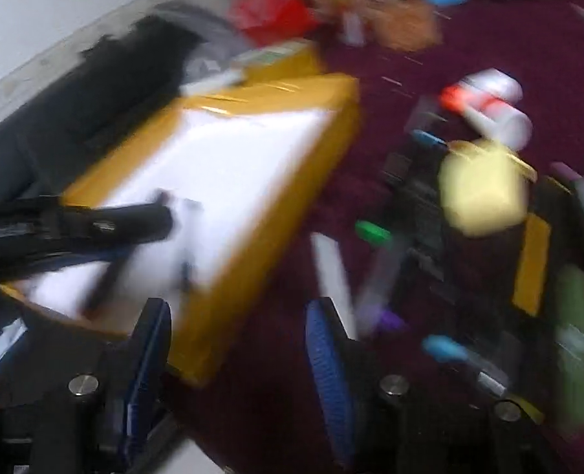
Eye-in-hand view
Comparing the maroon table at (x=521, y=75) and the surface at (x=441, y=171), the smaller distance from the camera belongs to the surface at (x=441, y=171).
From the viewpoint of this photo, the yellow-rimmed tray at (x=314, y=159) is 275 mm away.
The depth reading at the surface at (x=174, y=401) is 197 mm.
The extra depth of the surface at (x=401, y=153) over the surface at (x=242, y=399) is 107 mm.
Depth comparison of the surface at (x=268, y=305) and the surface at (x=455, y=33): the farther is the surface at (x=455, y=33).
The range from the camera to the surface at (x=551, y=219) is 191 mm.
